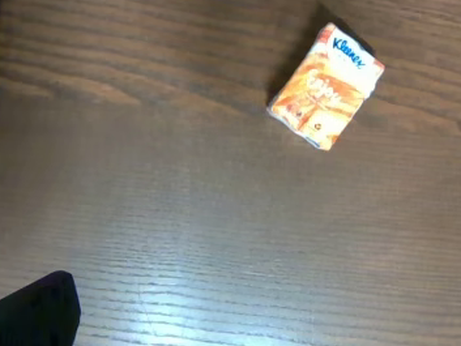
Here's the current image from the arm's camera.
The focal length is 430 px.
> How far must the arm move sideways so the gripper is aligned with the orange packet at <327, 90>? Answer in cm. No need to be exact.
3 to the right
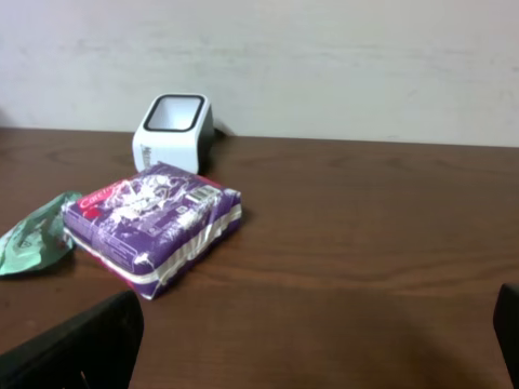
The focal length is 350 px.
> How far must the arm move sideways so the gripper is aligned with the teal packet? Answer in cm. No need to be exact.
25 to the left
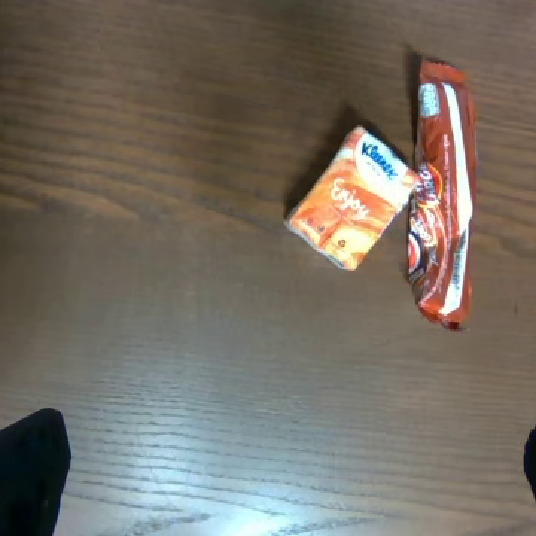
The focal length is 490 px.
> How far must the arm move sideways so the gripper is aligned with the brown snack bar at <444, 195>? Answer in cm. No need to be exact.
9 to the right
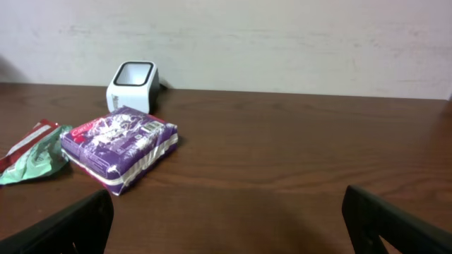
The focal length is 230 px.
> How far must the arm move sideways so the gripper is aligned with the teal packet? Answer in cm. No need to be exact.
26 to the left
